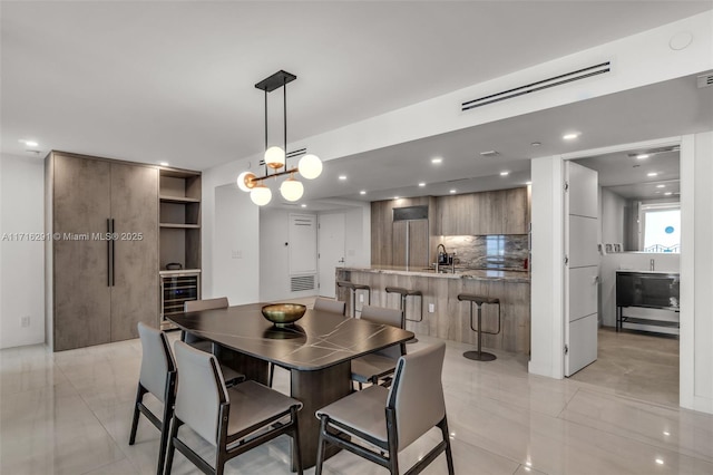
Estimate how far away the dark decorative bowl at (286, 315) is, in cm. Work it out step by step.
Edges: (260, 311), (307, 309)
Physical size ≈ 32.9 cm
Apparent size = √((307 − 260)² + (311 − 309)²) = 47 px
Focal length ≈ 370 px
Depth = focal length × physical size / apparent size = 370 × 32.9 / 47 = 259.0 cm
